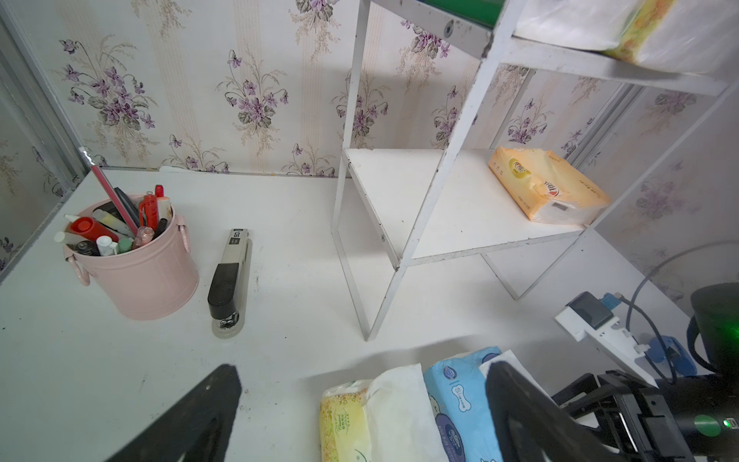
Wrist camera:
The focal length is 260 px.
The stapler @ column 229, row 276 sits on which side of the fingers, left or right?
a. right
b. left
b.

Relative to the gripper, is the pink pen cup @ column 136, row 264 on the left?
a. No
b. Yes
b.

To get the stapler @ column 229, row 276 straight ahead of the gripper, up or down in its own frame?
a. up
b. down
b.

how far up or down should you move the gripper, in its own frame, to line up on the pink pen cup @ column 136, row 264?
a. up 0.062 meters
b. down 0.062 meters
b.

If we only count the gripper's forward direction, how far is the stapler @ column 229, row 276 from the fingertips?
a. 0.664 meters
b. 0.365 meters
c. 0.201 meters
c.

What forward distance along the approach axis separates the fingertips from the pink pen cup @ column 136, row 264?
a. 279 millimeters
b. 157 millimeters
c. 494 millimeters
b.

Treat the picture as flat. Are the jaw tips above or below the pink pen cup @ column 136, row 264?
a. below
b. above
a.

